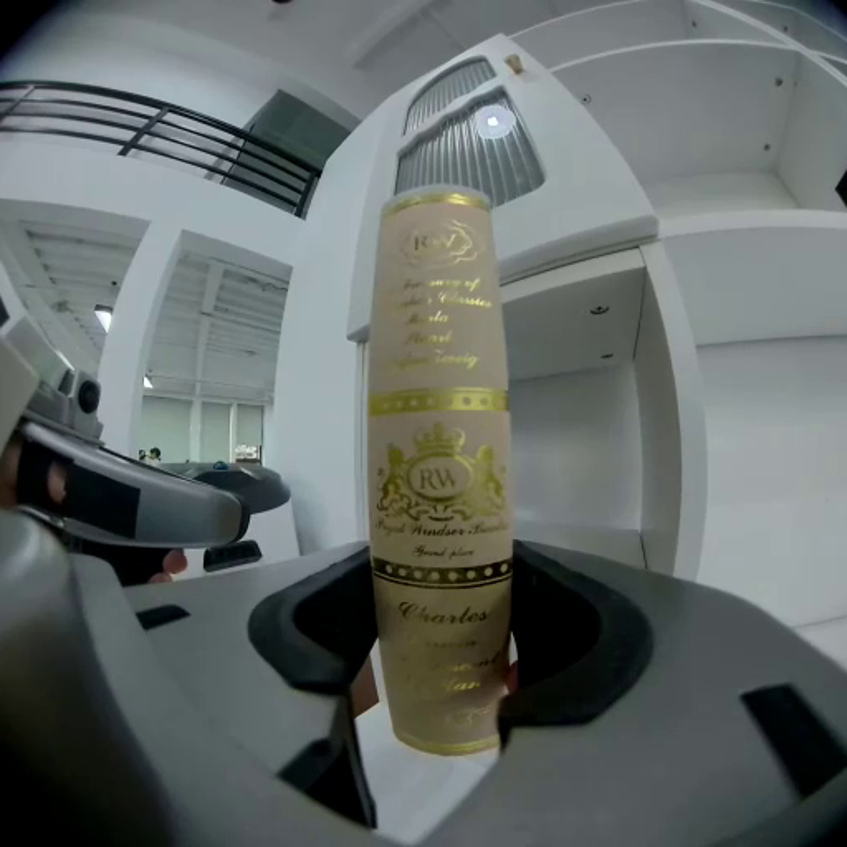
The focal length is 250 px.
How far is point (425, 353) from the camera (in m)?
0.067
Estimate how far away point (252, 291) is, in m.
1.771
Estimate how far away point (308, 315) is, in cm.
108.4
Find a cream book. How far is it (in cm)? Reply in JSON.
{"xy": [440, 464], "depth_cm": 6.4}
